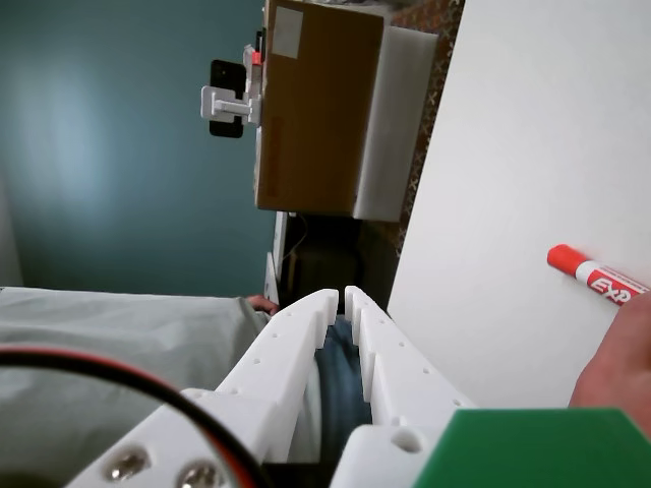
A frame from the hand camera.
Q1. Can you tell how far the surface at x=608, y=49 is from the camera?
(A) 0.8 ft
(B) 0.2 ft
(C) 0.4 ft
A1. (A)

Q2. Can you tell how far the surface at x=137, y=128 is from the camera?
(A) 1.7 ft
(B) 5.8 ft
(C) 3.1 ft
(D) 10.6 ft
A2. (D)

Q3. Can you tell how far the marker seen at x=596, y=282 is from the camera?
(A) 1.1 ft
(B) 0.7 ft
(C) 1.7 ft
A3. (B)

Q4. Can you tell how far the surface at x=168, y=250 is from the camera?
(A) 7.2 ft
(B) 2.3 ft
(C) 4.1 ft
(D) 12.8 ft
A4. (D)

Q5. Can you tell how far the surface at x=43, y=265 is from the camera?
(A) 5.9 ft
(B) 4.1 ft
(C) 8.3 ft
(D) 11.8 ft
A5. (D)

Q6. Can you tell how far the surface at x=289, y=229 is from the camera?
(A) 49.0 ft
(B) 13.6 ft
(C) 25.8 ft
A6. (B)

